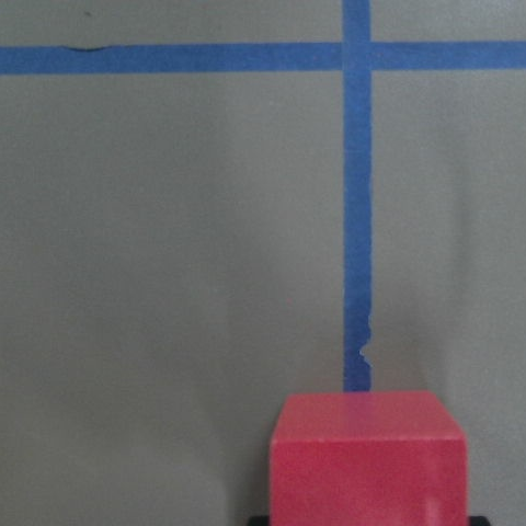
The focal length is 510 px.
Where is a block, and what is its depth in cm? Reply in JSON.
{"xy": [361, 459], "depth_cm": 13.1}
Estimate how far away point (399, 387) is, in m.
0.181
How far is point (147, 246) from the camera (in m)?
0.181
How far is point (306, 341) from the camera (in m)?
0.181
